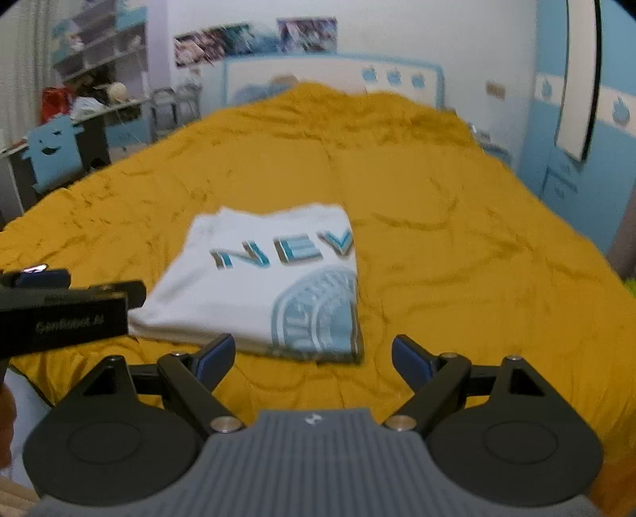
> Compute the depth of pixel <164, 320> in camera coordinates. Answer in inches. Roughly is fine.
11 inches
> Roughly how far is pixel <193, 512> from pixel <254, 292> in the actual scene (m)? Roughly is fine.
0.28 meters
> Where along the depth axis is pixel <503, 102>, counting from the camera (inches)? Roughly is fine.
63 inches
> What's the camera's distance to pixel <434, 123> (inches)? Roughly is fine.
54 inches
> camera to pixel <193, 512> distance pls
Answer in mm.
34 millimeters
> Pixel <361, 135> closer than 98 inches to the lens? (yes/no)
yes
